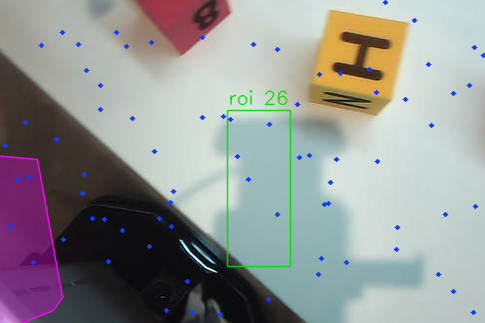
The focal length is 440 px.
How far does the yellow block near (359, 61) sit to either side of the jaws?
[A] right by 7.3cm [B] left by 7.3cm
[A]
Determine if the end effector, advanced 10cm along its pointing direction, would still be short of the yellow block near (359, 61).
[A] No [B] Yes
[B]
